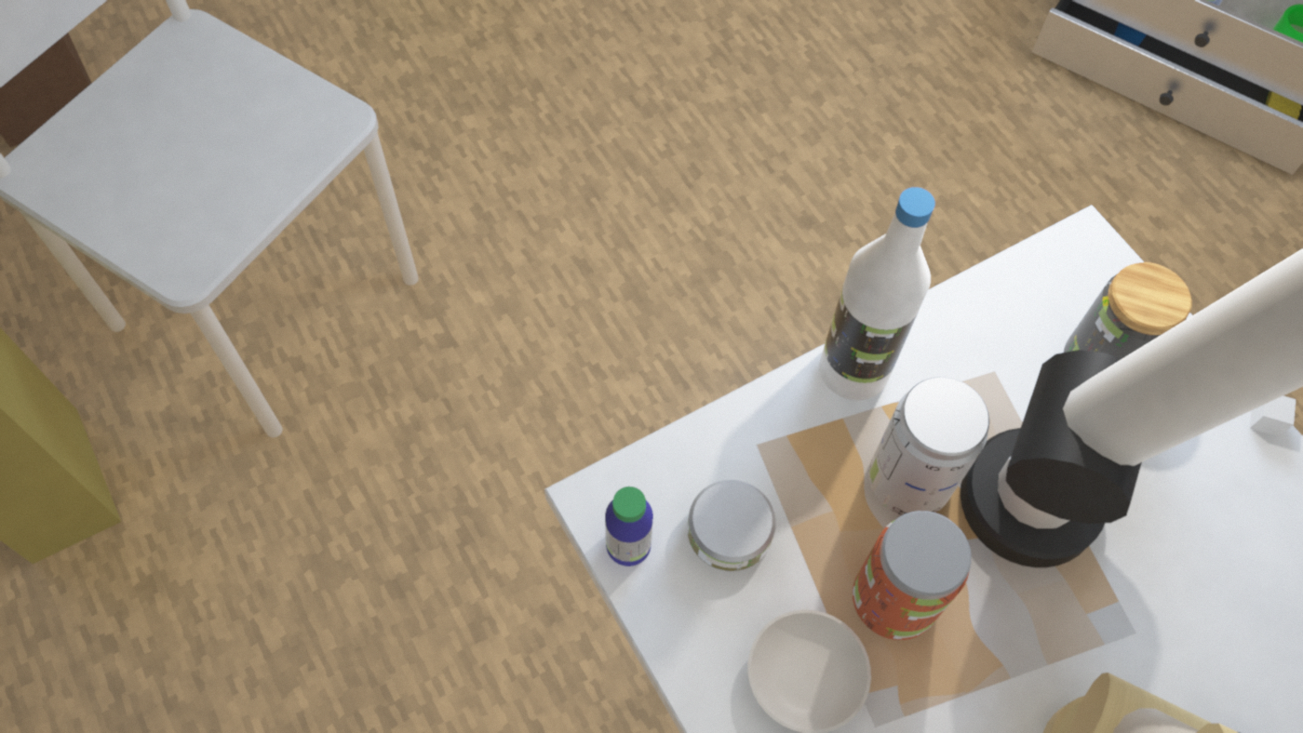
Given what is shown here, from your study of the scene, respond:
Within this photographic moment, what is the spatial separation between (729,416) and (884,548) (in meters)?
0.264

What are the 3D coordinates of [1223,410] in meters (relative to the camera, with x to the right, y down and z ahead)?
(0.422, 0.033, 0.866)

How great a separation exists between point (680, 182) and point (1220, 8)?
1074 mm

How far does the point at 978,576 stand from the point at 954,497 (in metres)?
0.084

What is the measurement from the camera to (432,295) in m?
2.201

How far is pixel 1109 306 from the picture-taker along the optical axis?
1.152 m

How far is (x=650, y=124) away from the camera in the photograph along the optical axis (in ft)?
7.893

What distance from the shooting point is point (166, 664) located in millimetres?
1867

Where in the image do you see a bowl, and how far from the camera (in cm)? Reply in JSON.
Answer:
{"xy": [809, 671], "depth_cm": 109.8}

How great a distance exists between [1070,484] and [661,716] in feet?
3.324

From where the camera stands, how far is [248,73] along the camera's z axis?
1.848 m

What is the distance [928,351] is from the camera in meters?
1.268

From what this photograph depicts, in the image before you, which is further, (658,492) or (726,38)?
(726,38)

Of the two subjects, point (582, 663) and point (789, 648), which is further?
point (582, 663)

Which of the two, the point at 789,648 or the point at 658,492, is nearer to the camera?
the point at 789,648

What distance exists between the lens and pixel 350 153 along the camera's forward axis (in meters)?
1.790

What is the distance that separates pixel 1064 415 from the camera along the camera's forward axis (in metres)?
1.008

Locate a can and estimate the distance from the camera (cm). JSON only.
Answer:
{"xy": [731, 525], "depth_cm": 113.2}

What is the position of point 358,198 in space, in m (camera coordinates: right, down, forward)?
(-0.574, -0.330, 2.301)
